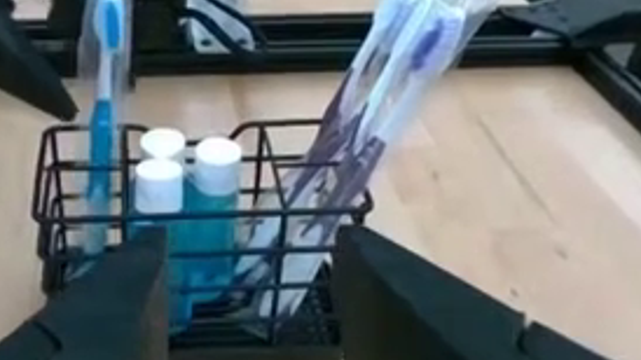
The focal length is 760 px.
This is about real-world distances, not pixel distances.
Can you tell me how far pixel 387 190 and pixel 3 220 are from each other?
25.1 cm

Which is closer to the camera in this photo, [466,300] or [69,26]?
[466,300]

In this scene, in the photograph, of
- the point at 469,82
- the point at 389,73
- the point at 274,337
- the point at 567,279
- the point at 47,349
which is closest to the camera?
the point at 47,349

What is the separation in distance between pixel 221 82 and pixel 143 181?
27.9 centimetres

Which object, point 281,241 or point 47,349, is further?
point 281,241

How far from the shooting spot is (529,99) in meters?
0.642

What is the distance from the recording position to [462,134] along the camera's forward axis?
589 millimetres

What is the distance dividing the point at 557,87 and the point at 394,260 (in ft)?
1.987

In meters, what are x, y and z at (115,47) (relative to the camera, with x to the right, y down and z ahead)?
(-0.095, -0.062, 0.338)

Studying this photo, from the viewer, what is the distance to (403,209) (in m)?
0.507

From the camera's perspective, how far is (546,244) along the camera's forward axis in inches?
19.63

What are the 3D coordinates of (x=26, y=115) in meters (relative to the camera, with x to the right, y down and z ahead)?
(-0.222, -0.048, 0.540)

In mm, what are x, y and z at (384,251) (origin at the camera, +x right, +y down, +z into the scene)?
(7, 9, 98)

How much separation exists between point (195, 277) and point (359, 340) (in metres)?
0.269

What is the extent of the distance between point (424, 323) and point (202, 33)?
1.852ft

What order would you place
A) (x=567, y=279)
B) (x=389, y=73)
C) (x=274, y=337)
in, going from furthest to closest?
1. (x=567, y=279)
2. (x=274, y=337)
3. (x=389, y=73)

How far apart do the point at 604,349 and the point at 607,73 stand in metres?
0.299

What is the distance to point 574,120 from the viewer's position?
62.3 centimetres

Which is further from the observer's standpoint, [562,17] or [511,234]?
[562,17]

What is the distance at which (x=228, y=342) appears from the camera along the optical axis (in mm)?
381

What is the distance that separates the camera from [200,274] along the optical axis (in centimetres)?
35.9

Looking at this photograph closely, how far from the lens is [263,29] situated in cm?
65.5

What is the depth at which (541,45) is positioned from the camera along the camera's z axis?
2.242 feet
